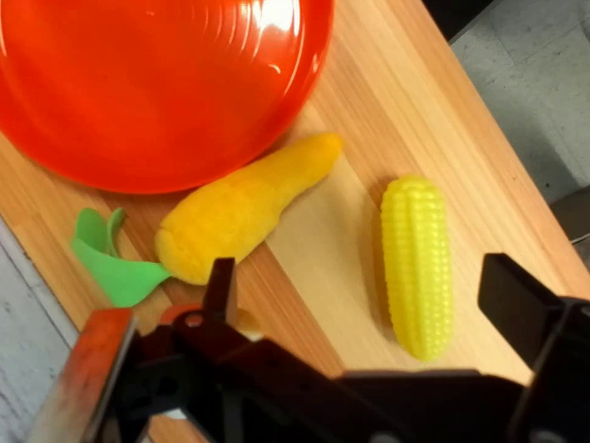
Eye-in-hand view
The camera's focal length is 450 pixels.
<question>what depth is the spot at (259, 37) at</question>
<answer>Around 0.24 m.</answer>
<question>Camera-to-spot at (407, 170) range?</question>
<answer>Around 0.25 m.</answer>
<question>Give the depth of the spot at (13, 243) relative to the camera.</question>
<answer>Around 0.24 m.</answer>
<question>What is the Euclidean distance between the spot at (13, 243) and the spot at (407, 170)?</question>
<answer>Around 0.22 m.</answer>
